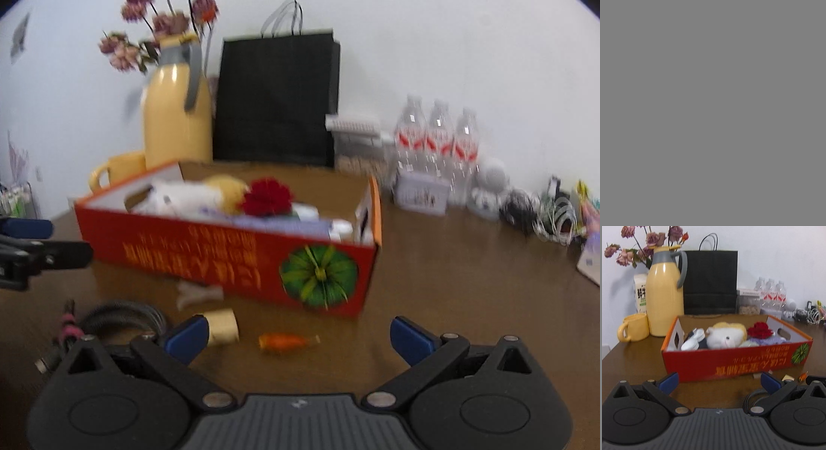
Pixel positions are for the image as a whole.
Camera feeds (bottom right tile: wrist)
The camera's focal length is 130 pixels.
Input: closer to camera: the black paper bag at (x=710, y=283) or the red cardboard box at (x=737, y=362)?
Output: red cardboard box
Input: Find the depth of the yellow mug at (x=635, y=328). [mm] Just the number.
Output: 373
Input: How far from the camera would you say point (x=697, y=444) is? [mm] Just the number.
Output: 36
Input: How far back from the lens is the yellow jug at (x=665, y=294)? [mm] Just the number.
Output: 374
